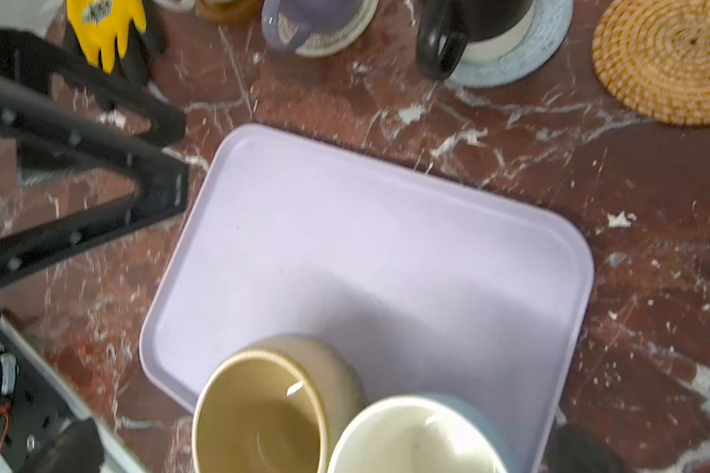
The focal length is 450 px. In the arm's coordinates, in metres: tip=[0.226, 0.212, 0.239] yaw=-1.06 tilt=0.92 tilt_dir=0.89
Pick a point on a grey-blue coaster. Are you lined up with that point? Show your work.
Grey-blue coaster: pixel (545, 21)
Spot straight below the gripper: (435, 403)
Gap right in the image ≈ 0.083 m
Gap up in the image ≈ 0.234 m
Image right, in the arm's axes = (cos(yaw), sin(yaw)) = (cos(-1.06), sin(-1.06)) = (0.489, -0.872)
Image up, in the arm's axes = (-sin(yaw), cos(yaw)) = (0.872, 0.489)
Move = gap right × image right + gap up × image up = 0.083 × (0.489, -0.872) + 0.234 × (0.872, 0.489) = (0.245, 0.042) m
New position = tip + move = (0.226, 0.212) + (0.245, 0.042) = (0.471, 0.254) m
Distance to move = √(0.245² + 0.042²) = 0.249 m
Lined up (within 0.02 m)? 0.249 ≥ 0.02, so no
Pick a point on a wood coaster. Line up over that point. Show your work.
Wood coaster: pixel (228, 10)
Spot straight below the gripper: (435, 403)
Gap right in the image ≈ -0.198 m
Gap up in the image ≈ 0.342 m
Image right, in the arm's axes = (cos(yaw), sin(yaw)) = (cos(-1.06), sin(-1.06)) = (0.489, -0.872)
Image up, in the arm's axes = (-sin(yaw), cos(yaw)) = (0.872, 0.489)
Move = gap right × image right + gap up × image up = -0.198 × (0.489, -0.872) + 0.342 × (0.872, 0.489) = (0.201, 0.340) m
New position = tip + move = (0.226, 0.212) + (0.201, 0.340) = (0.427, 0.552) m
Distance to move = √(0.201² + 0.340²) = 0.395 m
Lined up before the move (within 0.02 m)? 0.395 ≥ 0.02, so no
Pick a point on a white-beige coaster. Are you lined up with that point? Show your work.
White-beige coaster: pixel (363, 15)
Spot straight below the gripper: (435, 403)
Gap right in the image ≈ -0.055 m
Gap up in the image ≈ 0.289 m
Image right, in the arm's axes = (cos(yaw), sin(yaw)) = (cos(-1.06), sin(-1.06)) = (0.489, -0.872)
Image up, in the arm's axes = (-sin(yaw), cos(yaw)) = (0.872, 0.489)
Move = gap right × image right + gap up × image up = -0.055 × (0.489, -0.872) + 0.289 × (0.872, 0.489) = (0.225, 0.189) m
New position = tip + move = (0.226, 0.212) + (0.225, 0.189) = (0.451, 0.401) m
Distance to move = √(0.225² + 0.189²) = 0.294 m
Lined up (within 0.02 m)? 0.294 ≥ 0.02, so no
